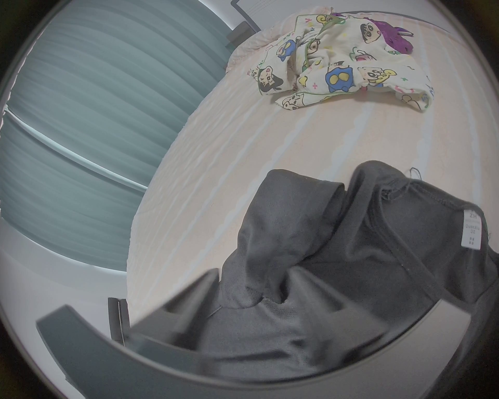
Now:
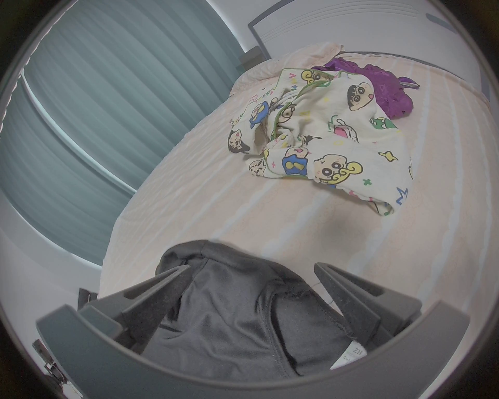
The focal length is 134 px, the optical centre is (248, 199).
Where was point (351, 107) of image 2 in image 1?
[366, 41]
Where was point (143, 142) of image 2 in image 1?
[146, 137]
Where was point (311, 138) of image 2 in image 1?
[342, 61]
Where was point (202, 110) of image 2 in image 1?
[200, 94]
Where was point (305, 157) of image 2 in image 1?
[348, 67]
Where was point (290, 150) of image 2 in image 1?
[331, 66]
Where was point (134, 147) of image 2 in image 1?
[138, 144]
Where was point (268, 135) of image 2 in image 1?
[298, 69]
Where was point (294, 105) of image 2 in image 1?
[318, 39]
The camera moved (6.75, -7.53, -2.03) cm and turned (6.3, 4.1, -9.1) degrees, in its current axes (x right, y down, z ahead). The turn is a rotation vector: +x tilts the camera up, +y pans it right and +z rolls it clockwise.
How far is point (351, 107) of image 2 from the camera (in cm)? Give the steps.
In image 1: (366, 41)
Lens distortion: too large to triangulate
Depth by eye ≈ 13.2 cm
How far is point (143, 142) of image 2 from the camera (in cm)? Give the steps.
In image 1: (146, 137)
Lens distortion: too large to triangulate
Depth by eye ≈ 98.3 cm
